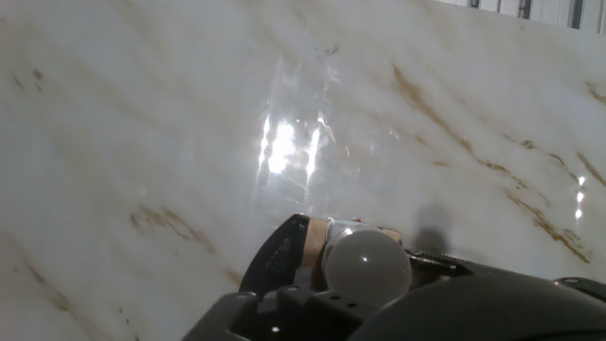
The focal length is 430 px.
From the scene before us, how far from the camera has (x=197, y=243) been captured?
1.130 ft

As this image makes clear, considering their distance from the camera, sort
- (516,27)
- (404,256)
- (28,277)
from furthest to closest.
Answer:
(516,27) > (28,277) > (404,256)

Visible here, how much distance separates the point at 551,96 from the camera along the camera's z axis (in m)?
0.37

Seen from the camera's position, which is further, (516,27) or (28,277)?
(516,27)

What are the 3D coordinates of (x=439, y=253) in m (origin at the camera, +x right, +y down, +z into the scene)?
(0.107, 0.067, 0.352)

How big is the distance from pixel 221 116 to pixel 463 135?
0.20 metres

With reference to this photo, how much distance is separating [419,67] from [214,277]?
0.795 ft

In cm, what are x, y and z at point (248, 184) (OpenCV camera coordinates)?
(-5.0, 1.0, 35.0)

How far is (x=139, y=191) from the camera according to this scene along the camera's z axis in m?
0.34

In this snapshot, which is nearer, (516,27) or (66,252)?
(66,252)

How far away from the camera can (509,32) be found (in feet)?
1.21

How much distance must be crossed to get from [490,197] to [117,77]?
0.32 meters

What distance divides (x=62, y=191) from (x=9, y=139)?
6.0cm

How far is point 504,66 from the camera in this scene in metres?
0.36

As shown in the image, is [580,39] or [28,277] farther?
[580,39]

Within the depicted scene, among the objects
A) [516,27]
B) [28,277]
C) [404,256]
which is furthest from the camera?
[516,27]

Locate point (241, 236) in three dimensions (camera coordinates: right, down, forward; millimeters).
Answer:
(-54, 52, 346)

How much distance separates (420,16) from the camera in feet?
1.20

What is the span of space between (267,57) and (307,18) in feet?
0.15

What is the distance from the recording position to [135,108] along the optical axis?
0.35 meters

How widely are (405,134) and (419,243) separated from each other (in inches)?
3.61

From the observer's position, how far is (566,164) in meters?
0.36

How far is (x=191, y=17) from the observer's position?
356 mm
